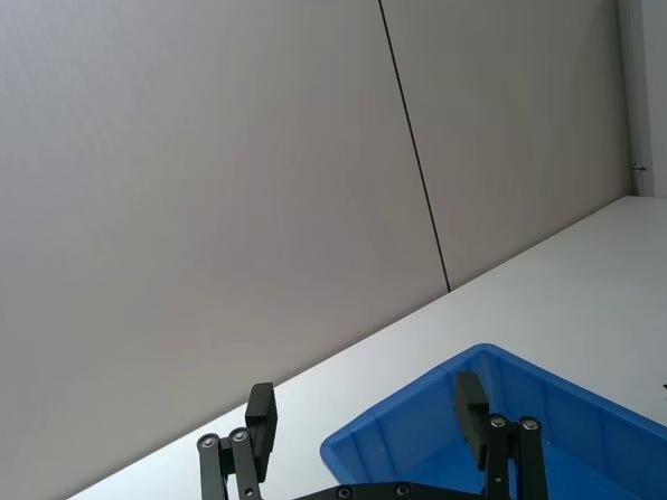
Compared with the spot at pixel <207, 468>, the box at <585, 443> is farther from the lens by 17.3cm.
In the real scene, the box at <585, 443> and the spot at pixel <431, 181> are separated by 38.4cm, point to point.
Comparing the spot at pixel <407, 106> and the spot at pixel <546, 199>, the more distant object is the spot at pixel <546, 199>.
The spot at pixel <395, 75> has a depth from the camera of 56.4cm.
